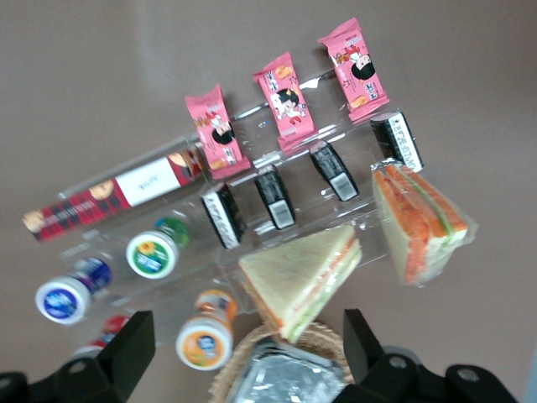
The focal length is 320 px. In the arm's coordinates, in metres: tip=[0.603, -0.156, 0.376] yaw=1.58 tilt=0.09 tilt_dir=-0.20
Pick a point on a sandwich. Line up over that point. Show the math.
Sandwich: pixel (423, 221)
Where the gripper would land: (268, 203)
Gap right in the image: about 0.145 m
Gap up in the image: about 0.002 m
Image right, in the arm's axes = (cos(yaw), sin(yaw)) = (cos(1.58), sin(1.58)) = (-0.009, 1.000)
Image up, in the arm's axes = (-sin(yaw), cos(yaw)) = (-1.000, -0.009)
Move = gap right * image right + gap up * image up = 0.145 * (-0.009, 1.000) + 0.002 * (-1.000, -0.009) = (-0.003, 0.145) m
New position = tip + move = (0.603, -0.156) + (-0.003, 0.145) = (0.600, -0.011) m
Distance to move = sqrt((-0.003)^2 + 0.145^2) = 0.145 m
Lined up before the move (within 0.02 m)? 0.145 >= 0.02, so no
